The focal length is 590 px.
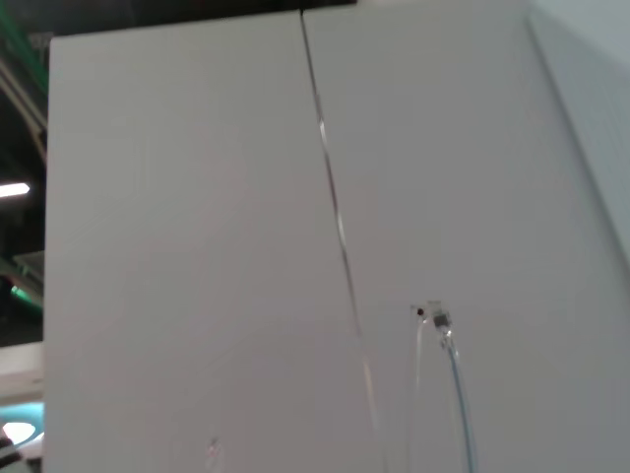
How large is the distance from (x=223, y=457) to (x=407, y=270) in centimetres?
32.6

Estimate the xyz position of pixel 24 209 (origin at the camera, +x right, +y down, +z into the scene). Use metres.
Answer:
(-1.615, -0.155, 3.267)

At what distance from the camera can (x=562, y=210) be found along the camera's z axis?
2.691ft

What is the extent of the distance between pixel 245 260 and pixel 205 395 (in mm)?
184

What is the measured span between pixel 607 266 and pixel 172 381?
57.8 cm

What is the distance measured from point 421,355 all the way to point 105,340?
16.00 inches

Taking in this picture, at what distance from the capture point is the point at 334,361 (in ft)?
2.45

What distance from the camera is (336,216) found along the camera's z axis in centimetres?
83.4

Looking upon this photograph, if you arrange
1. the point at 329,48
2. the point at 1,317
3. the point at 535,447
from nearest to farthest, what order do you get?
the point at 535,447
the point at 329,48
the point at 1,317

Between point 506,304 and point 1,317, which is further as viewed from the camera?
point 1,317

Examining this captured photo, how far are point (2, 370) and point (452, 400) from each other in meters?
2.81

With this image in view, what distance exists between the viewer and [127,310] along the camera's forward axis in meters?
0.80

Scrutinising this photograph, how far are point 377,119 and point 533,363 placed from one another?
407 mm

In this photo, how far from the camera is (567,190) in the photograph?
83.2 centimetres

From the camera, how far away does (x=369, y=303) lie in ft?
2.55

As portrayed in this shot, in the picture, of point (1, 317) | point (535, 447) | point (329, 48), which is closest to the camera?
point (535, 447)

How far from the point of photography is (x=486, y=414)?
0.71m

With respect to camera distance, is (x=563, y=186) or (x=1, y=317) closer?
(x=563, y=186)

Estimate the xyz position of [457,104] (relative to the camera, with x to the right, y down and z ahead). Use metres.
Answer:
(0.204, -0.200, 0.899)

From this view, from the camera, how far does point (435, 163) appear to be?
86.0 cm

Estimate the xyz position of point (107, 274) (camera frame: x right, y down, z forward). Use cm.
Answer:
(-29.3, 5.0, 82.1)

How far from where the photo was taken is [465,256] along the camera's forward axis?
79.8cm

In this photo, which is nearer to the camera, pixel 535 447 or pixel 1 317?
pixel 535 447
